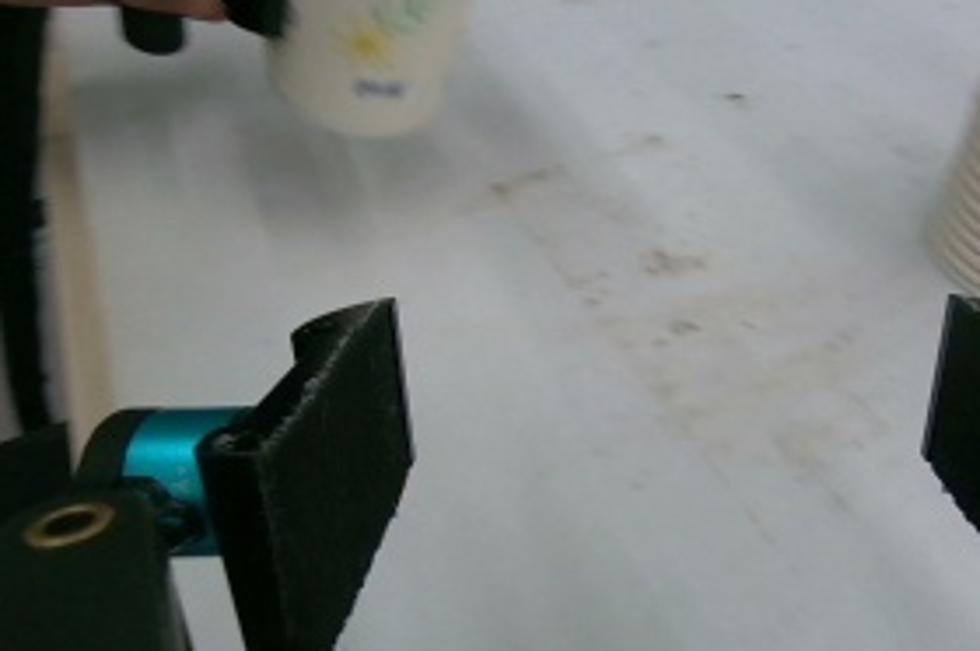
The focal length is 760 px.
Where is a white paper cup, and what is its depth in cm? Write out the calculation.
Pixel: (365, 50)
Edge pixels: (271, 52), (453, 52)
Span in pixels = 453 - 271 = 182 px
True span ≈ 5.2 cm
Depth = focal length * true span / span in pixels = 760 * 5.2 / 182 = 21.7 cm
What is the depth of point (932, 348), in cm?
23.5
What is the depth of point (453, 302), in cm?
24.7
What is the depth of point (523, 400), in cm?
22.1
